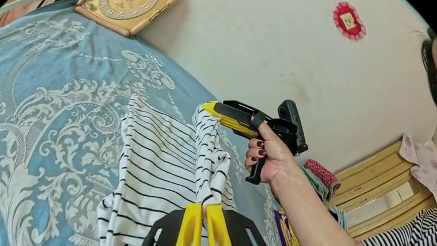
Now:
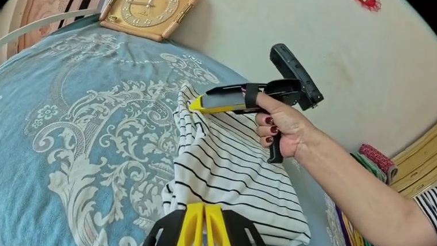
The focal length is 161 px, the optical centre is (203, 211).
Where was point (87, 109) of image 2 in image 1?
[33, 110]
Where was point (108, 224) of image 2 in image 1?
[45, 242]
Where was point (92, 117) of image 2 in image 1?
[36, 120]
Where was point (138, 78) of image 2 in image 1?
[91, 76]
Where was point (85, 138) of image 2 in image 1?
[26, 144]
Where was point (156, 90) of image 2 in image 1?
[107, 92]
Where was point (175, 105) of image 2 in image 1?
[123, 111]
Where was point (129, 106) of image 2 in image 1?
[74, 109]
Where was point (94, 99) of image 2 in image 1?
[42, 99]
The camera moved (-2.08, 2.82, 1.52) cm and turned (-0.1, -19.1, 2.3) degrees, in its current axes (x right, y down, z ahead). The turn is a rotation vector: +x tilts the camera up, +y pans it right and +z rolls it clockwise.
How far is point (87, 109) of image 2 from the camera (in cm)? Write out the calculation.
In image 1: (33, 110)
Lens distortion: too large to triangulate
Depth by eye ~ 23.2 cm
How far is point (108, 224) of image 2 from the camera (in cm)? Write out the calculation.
In image 1: (45, 242)
Lens distortion: too large to triangulate
Depth by eye ~ 18.5 cm
